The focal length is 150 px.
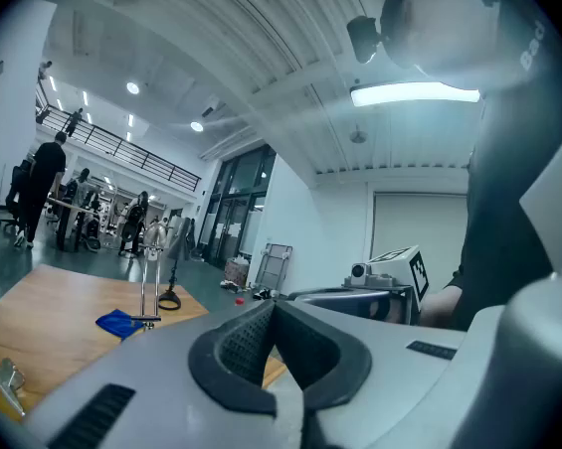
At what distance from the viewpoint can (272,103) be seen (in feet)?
5.023

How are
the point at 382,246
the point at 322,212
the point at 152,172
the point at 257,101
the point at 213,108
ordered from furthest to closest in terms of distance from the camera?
the point at 152,172 → the point at 213,108 → the point at 322,212 → the point at 382,246 → the point at 257,101

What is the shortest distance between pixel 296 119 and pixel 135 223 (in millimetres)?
3611

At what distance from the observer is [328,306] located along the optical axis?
0.417 feet

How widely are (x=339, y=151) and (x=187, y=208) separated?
19.790 feet

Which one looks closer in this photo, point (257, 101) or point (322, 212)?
point (257, 101)

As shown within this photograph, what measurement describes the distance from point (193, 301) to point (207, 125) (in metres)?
5.667

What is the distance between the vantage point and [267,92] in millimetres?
1387

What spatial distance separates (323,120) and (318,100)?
0.312 metres

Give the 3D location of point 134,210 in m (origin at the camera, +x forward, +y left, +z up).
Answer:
(2.347, 3.028, 0.328)

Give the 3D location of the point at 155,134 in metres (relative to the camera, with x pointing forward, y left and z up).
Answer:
(4.109, 4.623, 3.435)

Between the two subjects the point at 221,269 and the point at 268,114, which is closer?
the point at 268,114

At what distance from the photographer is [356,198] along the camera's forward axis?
8.507 feet

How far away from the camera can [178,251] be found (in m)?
0.693

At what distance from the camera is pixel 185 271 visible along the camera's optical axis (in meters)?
3.013

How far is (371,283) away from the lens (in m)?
0.185

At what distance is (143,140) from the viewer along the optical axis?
3846 millimetres

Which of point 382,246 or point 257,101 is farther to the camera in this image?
point 382,246

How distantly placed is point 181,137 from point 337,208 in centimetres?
638.4

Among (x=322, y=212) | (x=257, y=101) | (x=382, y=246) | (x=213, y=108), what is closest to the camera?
(x=257, y=101)

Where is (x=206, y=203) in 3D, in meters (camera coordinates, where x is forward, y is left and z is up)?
(5.357, 2.851, 0.839)

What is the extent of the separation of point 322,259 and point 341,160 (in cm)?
177.7

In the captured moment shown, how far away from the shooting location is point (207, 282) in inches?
108.24
